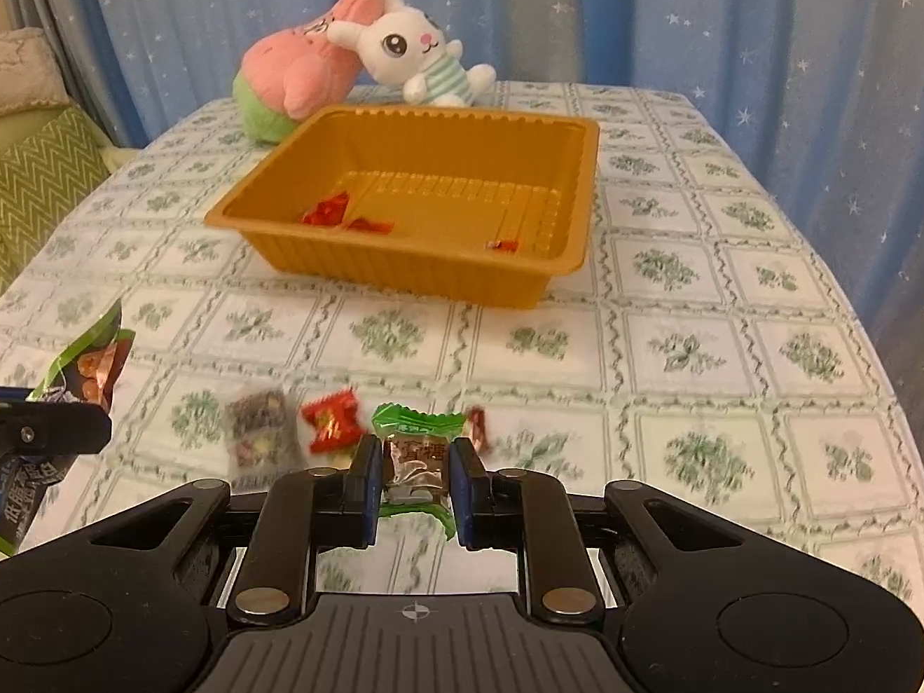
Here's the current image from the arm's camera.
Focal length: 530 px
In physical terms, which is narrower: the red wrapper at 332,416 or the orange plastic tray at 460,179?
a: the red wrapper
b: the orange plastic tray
a
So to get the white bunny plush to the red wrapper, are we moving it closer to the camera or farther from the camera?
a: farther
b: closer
b
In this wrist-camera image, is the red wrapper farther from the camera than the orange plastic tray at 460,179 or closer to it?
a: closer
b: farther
a
